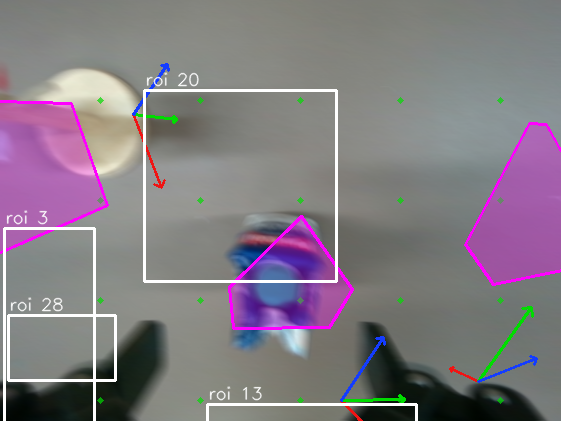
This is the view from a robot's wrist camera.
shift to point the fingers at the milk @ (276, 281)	0.5 cm right; 0.8 cm up
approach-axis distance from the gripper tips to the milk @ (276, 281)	7.8 cm
